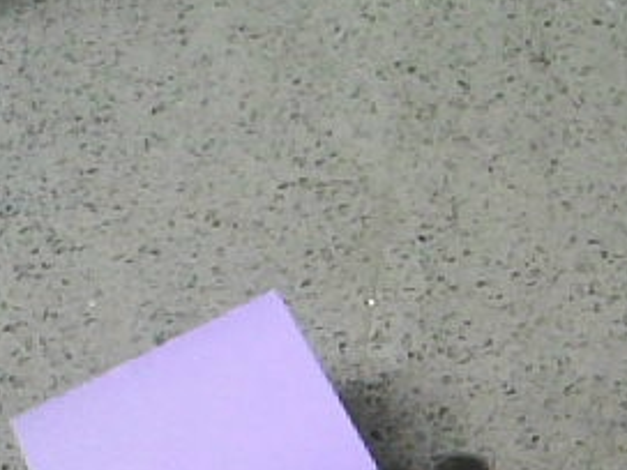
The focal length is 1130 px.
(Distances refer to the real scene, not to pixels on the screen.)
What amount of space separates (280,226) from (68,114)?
81 millimetres

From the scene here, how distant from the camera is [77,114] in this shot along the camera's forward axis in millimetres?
361

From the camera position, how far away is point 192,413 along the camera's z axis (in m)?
0.236

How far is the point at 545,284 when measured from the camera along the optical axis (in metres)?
0.309

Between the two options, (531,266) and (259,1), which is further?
(259,1)

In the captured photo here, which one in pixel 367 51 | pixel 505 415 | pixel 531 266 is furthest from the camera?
pixel 367 51

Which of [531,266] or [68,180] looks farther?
[68,180]

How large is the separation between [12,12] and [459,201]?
166mm

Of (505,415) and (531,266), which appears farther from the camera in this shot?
(531,266)

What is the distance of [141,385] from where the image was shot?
0.790 ft

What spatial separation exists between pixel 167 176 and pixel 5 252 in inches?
1.98

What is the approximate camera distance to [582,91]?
342 millimetres

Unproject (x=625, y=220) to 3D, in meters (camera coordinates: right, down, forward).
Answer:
(0.089, -0.004, 0.316)

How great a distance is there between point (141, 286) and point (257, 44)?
92 millimetres

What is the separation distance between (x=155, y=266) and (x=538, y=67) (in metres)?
0.131

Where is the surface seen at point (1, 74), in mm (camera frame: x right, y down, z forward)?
(-98, -51, 374)

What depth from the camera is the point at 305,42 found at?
0.366 meters

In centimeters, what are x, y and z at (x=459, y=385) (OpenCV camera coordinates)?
(3.8, 4.0, 29.6)

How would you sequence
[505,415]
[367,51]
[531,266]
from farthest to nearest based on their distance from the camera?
[367,51] → [531,266] → [505,415]

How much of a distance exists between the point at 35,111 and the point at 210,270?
0.276 ft

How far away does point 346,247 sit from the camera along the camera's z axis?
32.3 centimetres

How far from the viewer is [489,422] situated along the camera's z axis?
0.289 meters

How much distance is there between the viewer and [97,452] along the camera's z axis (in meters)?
0.234
